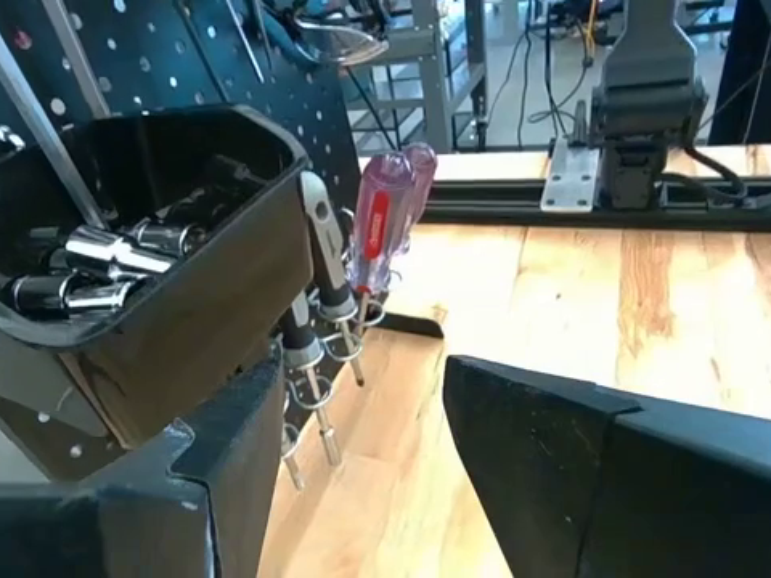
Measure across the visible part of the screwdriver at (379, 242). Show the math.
Real span ~ 2.9 cm
Edge pixels: (353, 238), (401, 247)
Apparent span = sqrt((401 - 353)**2 + (247 - 238)**2) = 49 px
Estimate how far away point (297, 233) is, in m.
0.16
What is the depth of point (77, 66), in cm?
20.2
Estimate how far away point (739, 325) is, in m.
0.40
